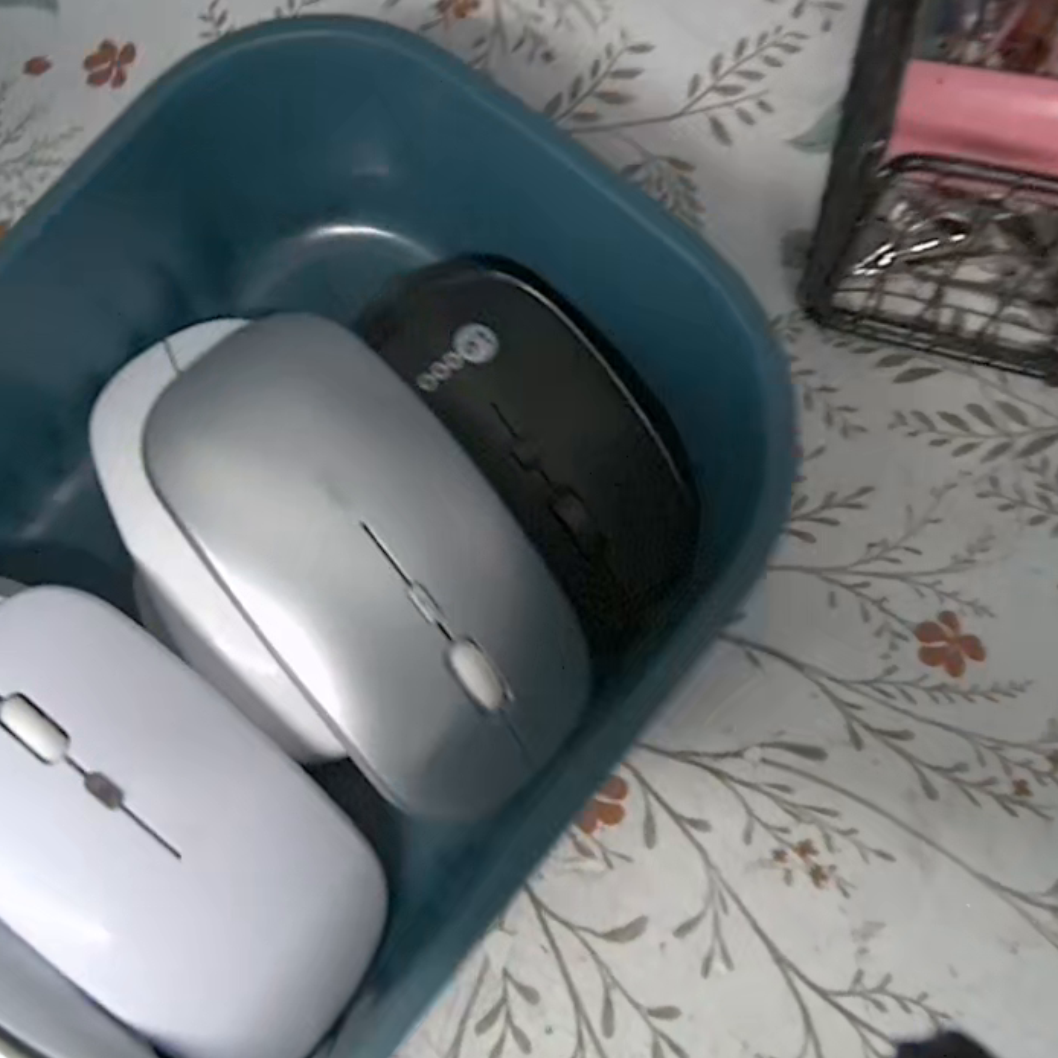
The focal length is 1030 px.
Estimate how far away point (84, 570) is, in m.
0.257
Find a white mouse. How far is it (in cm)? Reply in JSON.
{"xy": [83, 775], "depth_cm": 20.4}
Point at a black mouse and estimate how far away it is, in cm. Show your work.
Location: (509, 362)
Endpoints: (488, 480), (632, 373)
Size in the image = sqrt((632 - 488)^2 + (480 - 373)^2) = 179 px
Actual size: about 3.9 cm
Depth = focal length * actual size / size in the image = 1030 * 3.9 / 179 = 22.4 cm
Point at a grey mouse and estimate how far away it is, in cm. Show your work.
Location: (368, 552)
Endpoints: (267, 643), (485, 480)
Size in the image = sqrt((485 - 267)^2 + (643 - 480)^2) = 272 px
Actual size: about 5.4 cm
Depth = focal length * actual size / size in the image = 1030 * 5.4 / 272 = 20.4 cm
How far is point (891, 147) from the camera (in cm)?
23.9
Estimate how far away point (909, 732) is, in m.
0.237
